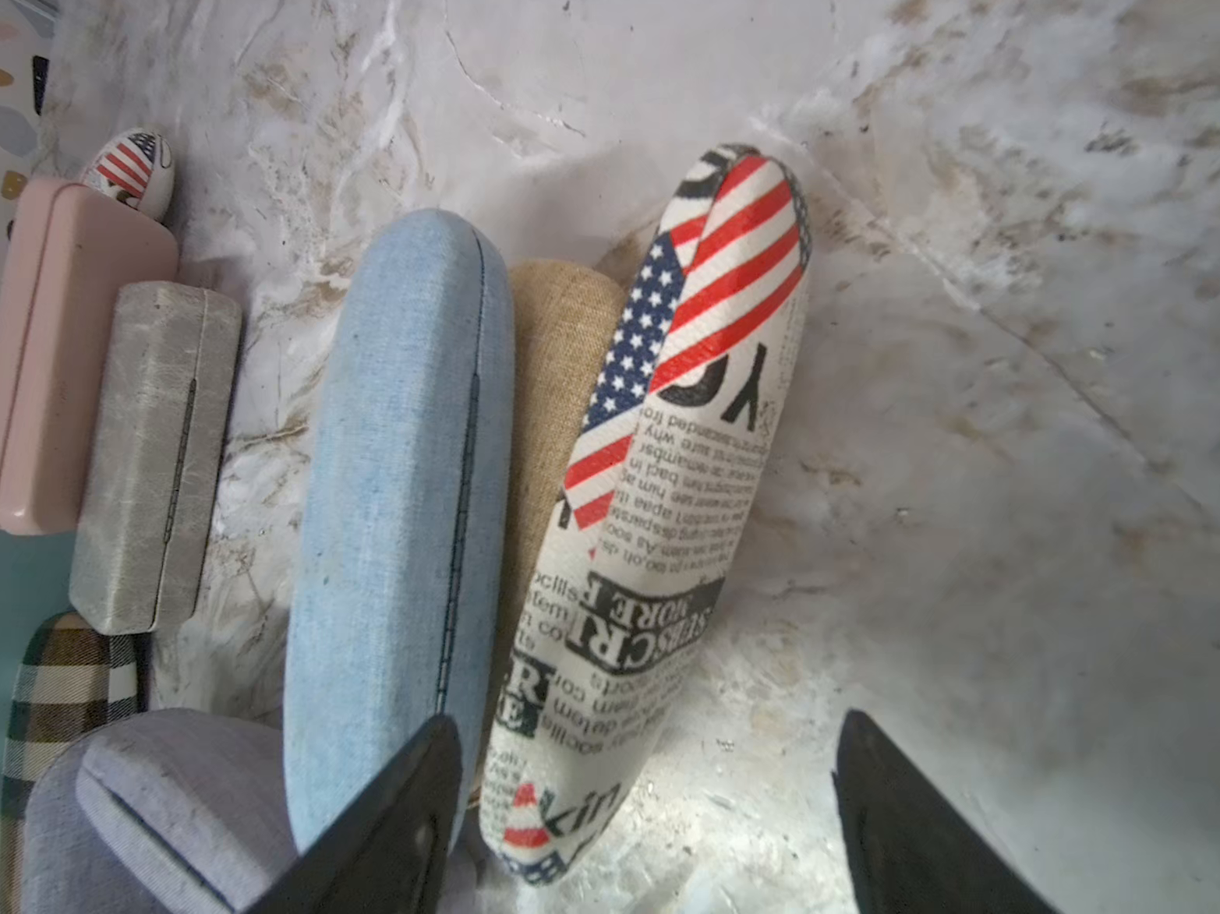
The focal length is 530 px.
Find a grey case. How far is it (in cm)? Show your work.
Pixel: (173, 344)
Endpoints: (92, 450), (217, 471)
Span in the image = sqrt((217 - 92)^2 + (471 - 450)^2) = 127 px
True span ≈ 6.1 cm
Depth = focal length * true span / span in the image = 530 * 6.1 / 127 = 25.5 cm
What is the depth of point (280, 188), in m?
0.275
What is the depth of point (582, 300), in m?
0.148
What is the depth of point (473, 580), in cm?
12.5
